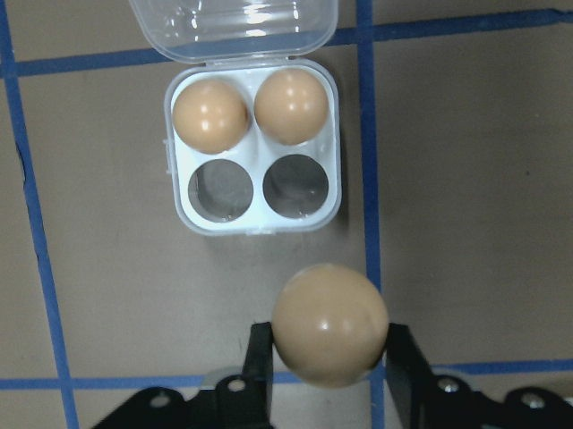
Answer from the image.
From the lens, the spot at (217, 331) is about 0.305 m away.
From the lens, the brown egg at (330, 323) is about 0.138 m away.
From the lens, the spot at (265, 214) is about 0.254 m away.
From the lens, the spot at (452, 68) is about 0.262 m away.
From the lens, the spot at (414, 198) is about 0.279 m away.
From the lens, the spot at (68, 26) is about 0.271 m away.
